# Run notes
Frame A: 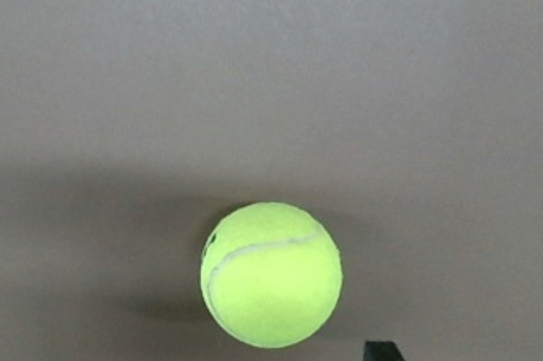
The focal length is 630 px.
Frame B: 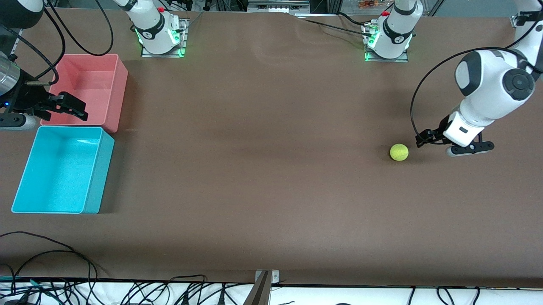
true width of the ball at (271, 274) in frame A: 0.061 meters
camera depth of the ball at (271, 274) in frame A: 0.258 meters
